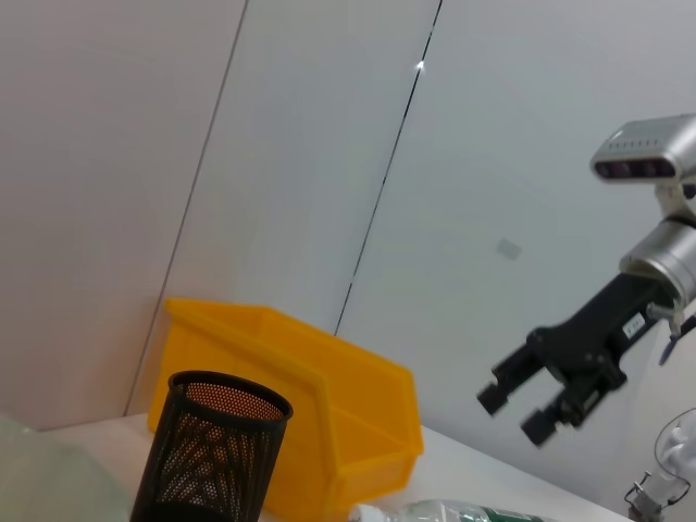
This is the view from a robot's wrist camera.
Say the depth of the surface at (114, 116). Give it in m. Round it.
0.50 m.
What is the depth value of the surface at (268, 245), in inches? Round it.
30 in.
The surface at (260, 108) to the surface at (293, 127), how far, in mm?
68 mm.
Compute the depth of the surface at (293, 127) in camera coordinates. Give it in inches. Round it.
28 in.
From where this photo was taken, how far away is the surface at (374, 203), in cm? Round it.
97 cm.
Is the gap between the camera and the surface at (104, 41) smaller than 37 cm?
Nope.
